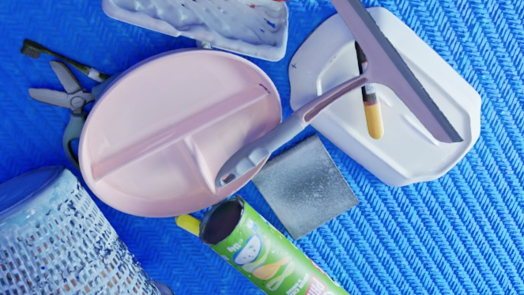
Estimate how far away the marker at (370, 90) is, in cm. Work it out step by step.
Edges: (359, 45), (374, 139)
Physical size across the line of sight ≈ 10.7 cm
Apparent size = √((374 − 359)² + (139 − 45)²) = 95 px
Focal length ≈ 730 px
Distance = focal length × physical size ÷ apparent size = 730 × 10.7 ÷ 95 = 82.2 cm
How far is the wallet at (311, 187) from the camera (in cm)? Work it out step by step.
Edges: (282, 152), (326, 222)
Physical size across the line of sight ≈ 10.1 cm
Apparent size = √((326 − 282)² + (222 − 152)²) = 83 px
Distance = focal length × physical size ÷ apparent size = 730 × 10.1 ÷ 83 = 88.8 cm
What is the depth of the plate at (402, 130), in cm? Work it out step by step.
Edges: (311, 32), (458, 161)
Physical size across the line of sight ≈ 22.9 cm
Apparent size = √((458 − 311)² + (161 − 32)²) = 196 px
Distance = focal length × physical size ÷ apparent size = 730 × 22.9 ÷ 196 = 85.3 cm
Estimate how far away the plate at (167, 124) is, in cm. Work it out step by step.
Edges: (84, 122), (279, 122)
Physical size across the line of sight ≈ 21.5 cm
Apparent size = 279 − 84 = 195 px
Distance = focal length × physical size ÷ apparent size = 730 × 21.5 ÷ 195 = 80.5 cm
